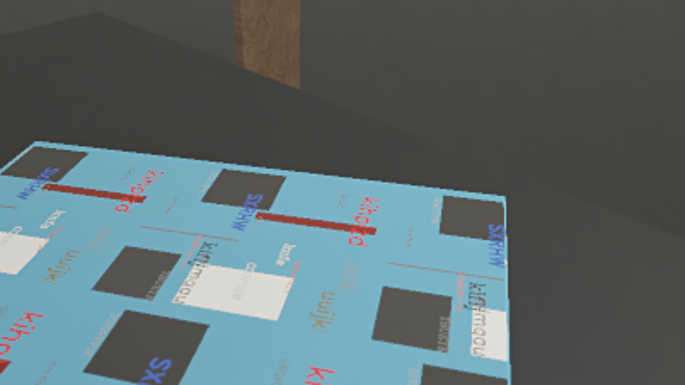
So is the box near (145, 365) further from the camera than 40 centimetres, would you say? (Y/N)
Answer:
N
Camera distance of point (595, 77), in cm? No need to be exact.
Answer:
It's roughly 264 centimetres from the lens.
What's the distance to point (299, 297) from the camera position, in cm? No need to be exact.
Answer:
It's about 19 centimetres away.
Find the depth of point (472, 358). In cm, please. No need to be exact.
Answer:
I'd say 17 centimetres.
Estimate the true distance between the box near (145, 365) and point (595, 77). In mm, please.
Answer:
2724 millimetres
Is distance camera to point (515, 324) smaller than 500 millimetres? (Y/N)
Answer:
Y
